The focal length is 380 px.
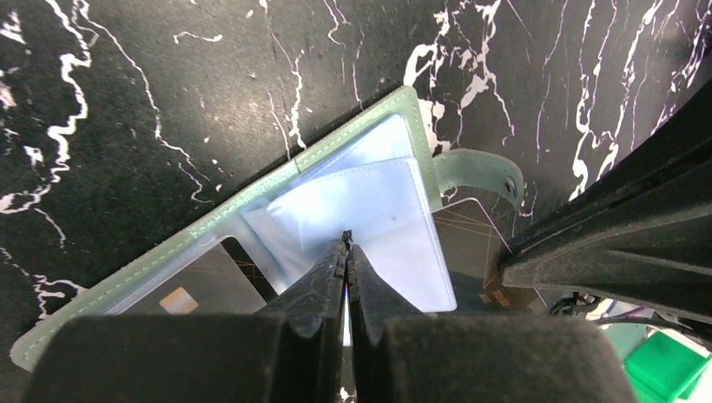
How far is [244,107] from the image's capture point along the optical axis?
120 mm

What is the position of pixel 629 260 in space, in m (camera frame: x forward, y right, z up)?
(0.133, 0.097, -0.021)

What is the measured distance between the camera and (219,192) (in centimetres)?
12.6

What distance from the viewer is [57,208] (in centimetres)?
10.2

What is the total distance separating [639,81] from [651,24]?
38 millimetres

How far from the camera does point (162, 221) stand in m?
0.12

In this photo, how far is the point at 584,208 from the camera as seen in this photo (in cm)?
13.0

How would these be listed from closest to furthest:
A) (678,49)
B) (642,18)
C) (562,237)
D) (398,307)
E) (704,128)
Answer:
(398,307)
(704,128)
(562,237)
(642,18)
(678,49)

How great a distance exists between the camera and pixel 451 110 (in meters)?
0.17

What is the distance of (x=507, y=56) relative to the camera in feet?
0.60

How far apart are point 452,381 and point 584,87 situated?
0.844ft

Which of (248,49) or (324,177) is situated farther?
(324,177)

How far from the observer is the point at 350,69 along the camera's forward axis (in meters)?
0.14

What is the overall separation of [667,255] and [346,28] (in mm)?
131

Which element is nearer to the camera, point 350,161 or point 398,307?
point 398,307

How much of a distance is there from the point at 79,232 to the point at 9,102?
38 millimetres

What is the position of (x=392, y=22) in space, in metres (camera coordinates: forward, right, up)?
(0.139, 0.013, 0.066)

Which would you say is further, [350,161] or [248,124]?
[350,161]

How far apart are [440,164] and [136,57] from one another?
13.1cm

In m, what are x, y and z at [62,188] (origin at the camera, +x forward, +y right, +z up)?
(0.101, -0.080, 0.004)

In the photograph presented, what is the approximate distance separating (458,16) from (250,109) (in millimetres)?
96

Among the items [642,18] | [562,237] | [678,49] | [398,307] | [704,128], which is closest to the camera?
[398,307]

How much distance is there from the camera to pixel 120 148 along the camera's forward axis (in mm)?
105
